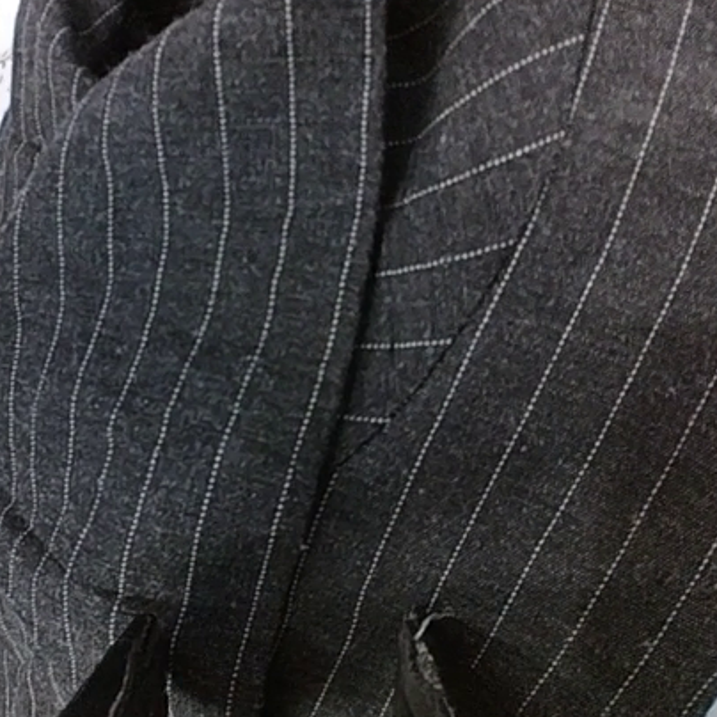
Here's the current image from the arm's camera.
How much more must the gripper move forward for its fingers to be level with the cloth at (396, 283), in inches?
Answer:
The axial distance from the jaws to the cloth at (396, 283) is 0.9 inches.
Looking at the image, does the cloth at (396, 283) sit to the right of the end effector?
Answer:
Yep.
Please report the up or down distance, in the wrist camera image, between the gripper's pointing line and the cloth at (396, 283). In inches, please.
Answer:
In the end effector frame, the vertical misalignment between the approach axis and the cloth at (396, 283) is 2.2 inches up.
